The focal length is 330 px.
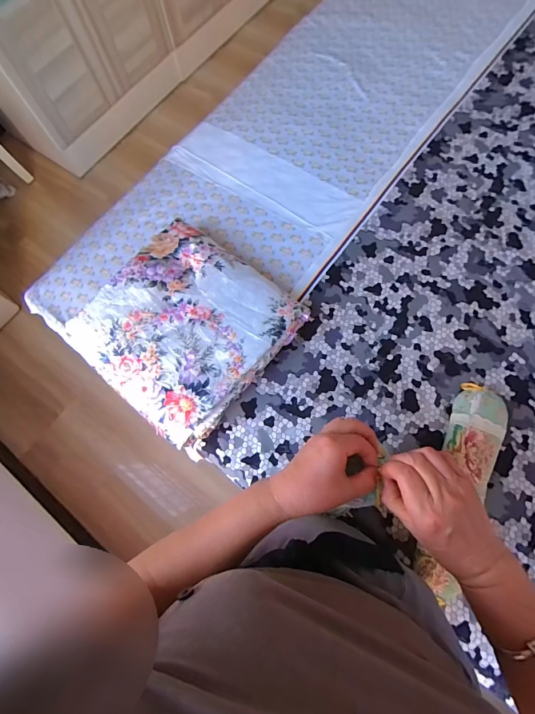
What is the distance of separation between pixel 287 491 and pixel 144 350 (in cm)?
52.5

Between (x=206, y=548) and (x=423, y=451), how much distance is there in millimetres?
224

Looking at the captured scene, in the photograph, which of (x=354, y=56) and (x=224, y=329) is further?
(x=354, y=56)

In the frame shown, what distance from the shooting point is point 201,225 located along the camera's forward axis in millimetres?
911

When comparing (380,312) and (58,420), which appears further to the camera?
(58,420)

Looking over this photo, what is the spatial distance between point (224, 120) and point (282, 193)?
1.134 ft

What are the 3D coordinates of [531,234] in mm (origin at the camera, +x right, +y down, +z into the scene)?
(658, -304, 855)

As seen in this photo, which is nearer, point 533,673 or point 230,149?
point 533,673

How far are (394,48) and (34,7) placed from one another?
133.1 cm

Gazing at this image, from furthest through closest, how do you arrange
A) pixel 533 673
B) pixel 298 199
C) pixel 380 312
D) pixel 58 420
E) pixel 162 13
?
pixel 162 13, pixel 58 420, pixel 298 199, pixel 380 312, pixel 533 673

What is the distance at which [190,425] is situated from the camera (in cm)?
66.8

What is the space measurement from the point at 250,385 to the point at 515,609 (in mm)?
555

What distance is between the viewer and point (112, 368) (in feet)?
2.405

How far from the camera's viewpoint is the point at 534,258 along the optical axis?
2.729ft

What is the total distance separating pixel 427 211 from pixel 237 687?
100.7cm

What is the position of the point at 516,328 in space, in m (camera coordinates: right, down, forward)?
(0.559, -0.064, 0.762)

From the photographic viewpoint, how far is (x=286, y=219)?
0.896 m

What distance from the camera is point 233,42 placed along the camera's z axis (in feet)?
7.018

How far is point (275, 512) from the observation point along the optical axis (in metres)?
0.302

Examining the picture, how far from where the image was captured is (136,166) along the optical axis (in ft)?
6.199

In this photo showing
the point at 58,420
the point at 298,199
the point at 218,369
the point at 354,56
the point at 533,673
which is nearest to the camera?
the point at 533,673

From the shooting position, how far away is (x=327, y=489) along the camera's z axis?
30.1 cm

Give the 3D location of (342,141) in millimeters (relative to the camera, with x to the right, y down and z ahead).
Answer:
(215, -621, 983)
